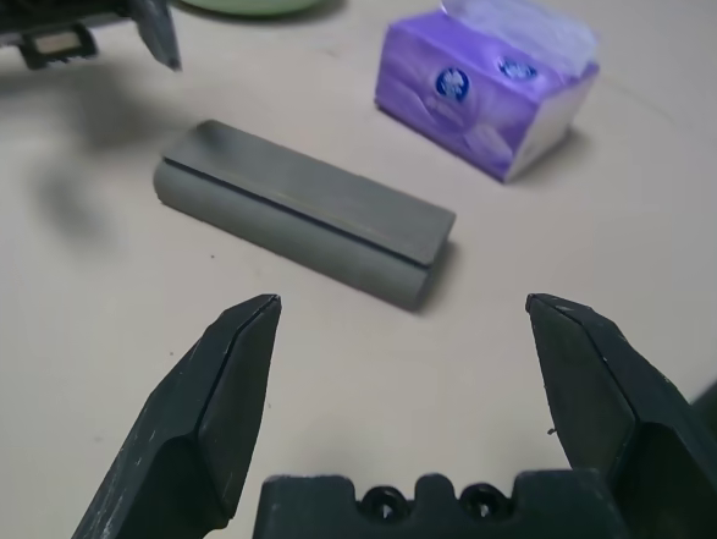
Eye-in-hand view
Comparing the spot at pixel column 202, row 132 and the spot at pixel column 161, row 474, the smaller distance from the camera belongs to the spot at pixel column 161, row 474.
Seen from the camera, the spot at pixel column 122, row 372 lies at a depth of 19 centimeters.
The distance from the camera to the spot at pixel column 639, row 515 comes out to 8 centimeters.
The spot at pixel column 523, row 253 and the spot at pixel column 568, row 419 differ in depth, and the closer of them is the spot at pixel column 568, row 419.
